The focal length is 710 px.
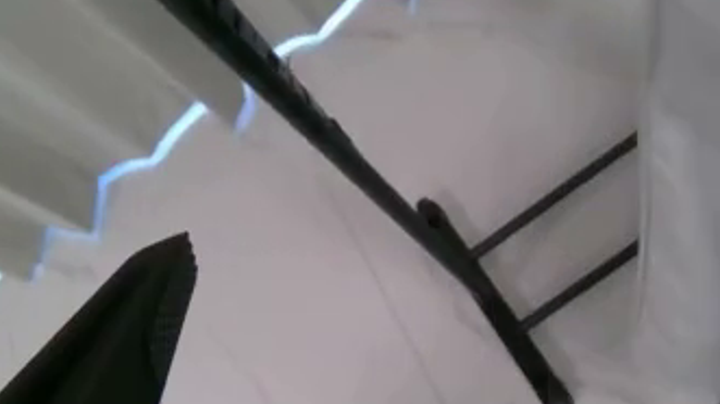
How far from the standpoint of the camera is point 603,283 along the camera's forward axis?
0.994m

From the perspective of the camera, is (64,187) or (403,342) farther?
(64,187)

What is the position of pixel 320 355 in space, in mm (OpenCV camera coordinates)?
(-61, 252, 1142)

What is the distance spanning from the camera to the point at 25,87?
126.7 cm

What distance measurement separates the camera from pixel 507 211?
110.6 centimetres

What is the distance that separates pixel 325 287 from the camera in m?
1.193

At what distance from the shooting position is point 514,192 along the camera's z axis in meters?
1.117

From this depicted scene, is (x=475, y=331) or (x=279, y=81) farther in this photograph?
(x=475, y=331)

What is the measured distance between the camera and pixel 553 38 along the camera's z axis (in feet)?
3.956

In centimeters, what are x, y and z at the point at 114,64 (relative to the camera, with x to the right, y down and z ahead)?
(-42.4, -23.7, 129.1)

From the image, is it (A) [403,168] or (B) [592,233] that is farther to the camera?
(A) [403,168]

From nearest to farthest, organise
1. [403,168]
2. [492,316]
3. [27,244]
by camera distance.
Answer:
[492,316], [403,168], [27,244]

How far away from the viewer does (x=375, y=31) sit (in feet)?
4.541

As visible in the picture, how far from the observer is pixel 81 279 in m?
1.440

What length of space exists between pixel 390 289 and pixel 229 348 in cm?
30.9

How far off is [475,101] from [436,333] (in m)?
0.411

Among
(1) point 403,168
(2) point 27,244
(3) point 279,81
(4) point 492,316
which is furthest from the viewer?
(2) point 27,244

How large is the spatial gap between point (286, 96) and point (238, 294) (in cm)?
76.8

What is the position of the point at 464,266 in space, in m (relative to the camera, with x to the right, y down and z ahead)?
(0.142, 0.087, 0.941)

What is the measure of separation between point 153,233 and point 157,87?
0.274m

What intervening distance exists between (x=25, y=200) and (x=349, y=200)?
2.008ft

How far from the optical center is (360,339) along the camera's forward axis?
44.27 inches

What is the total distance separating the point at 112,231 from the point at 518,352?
0.881m
